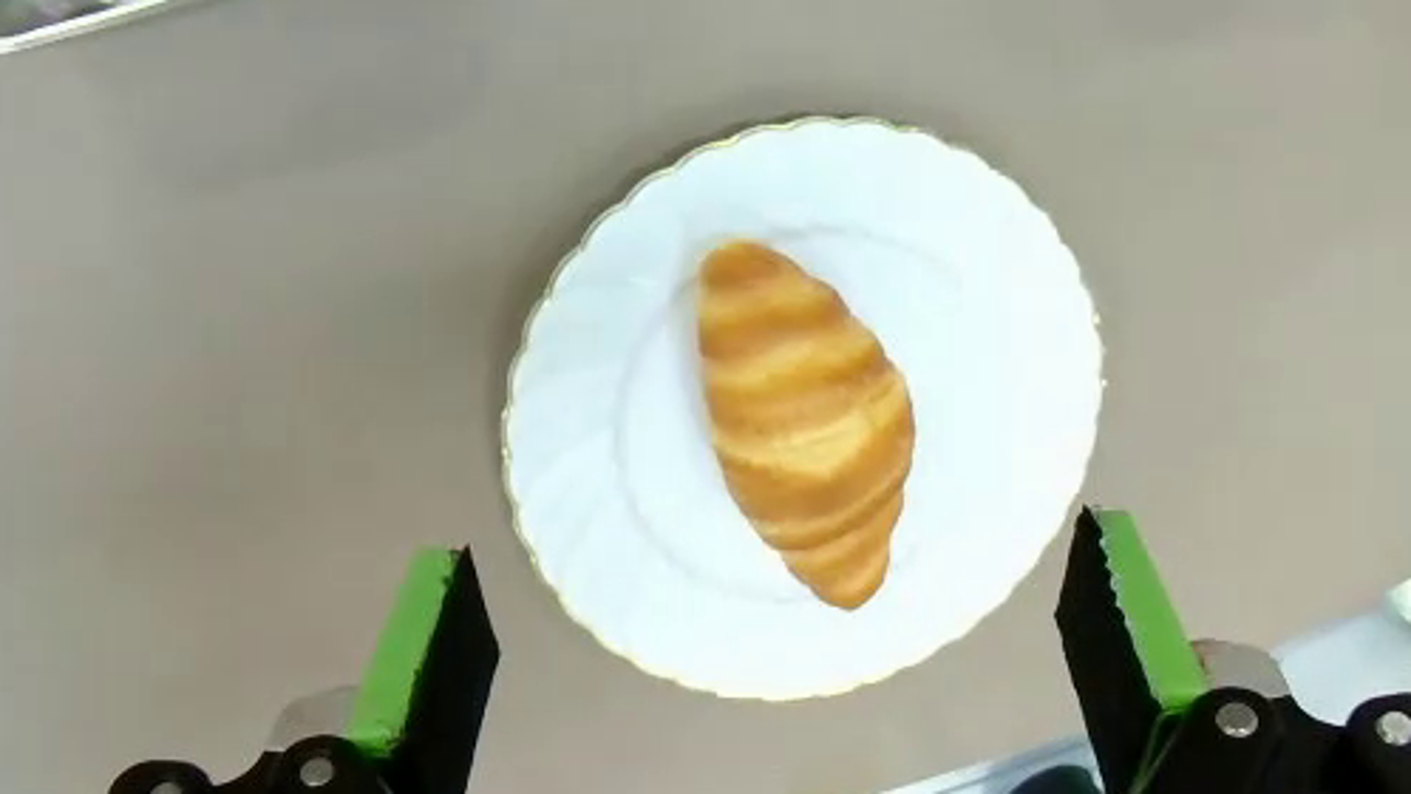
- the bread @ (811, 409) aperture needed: 6.6 centimetres
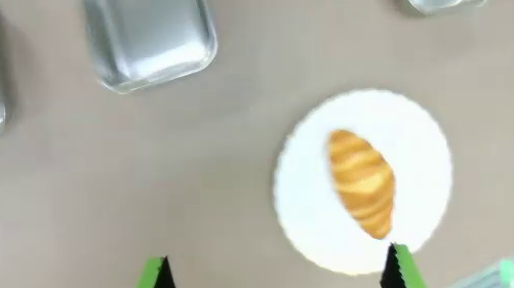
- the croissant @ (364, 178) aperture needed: 6.6 centimetres
